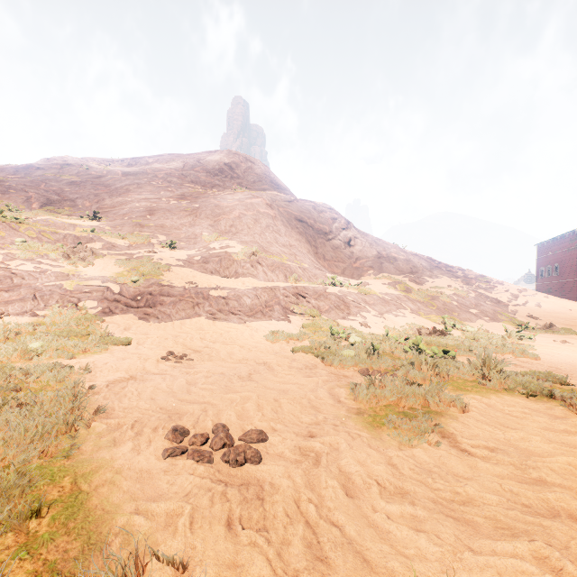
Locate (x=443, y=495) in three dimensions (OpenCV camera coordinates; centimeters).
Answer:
(104, 140, 195)

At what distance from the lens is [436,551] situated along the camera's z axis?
1.48 metres

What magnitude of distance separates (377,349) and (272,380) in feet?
9.16

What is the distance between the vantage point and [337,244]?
24.0 m

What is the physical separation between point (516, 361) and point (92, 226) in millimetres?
18581

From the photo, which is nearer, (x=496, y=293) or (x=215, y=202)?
(x=215, y=202)

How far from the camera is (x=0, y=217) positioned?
37.3 feet

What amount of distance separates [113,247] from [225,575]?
14081 millimetres

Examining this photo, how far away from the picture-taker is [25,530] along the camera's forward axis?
1.50 m

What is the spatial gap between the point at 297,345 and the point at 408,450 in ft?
16.1

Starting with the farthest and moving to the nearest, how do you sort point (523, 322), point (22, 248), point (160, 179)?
point (160, 179)
point (523, 322)
point (22, 248)

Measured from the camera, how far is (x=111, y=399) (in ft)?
10.8

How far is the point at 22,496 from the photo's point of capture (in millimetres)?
1694

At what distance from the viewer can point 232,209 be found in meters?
19.5

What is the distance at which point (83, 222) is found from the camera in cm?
1630

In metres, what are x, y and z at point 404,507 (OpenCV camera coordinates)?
(0.72, 1.35, 1.79)

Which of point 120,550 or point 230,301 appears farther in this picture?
point 230,301

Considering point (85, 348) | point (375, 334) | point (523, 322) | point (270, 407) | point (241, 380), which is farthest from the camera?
point (523, 322)

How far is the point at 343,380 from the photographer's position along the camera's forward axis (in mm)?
4559

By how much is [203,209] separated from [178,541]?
19188 mm

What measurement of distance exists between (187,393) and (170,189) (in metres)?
24.4

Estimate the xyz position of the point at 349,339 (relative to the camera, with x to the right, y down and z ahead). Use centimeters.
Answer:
(161, 135, 762)

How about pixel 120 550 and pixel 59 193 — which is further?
pixel 59 193
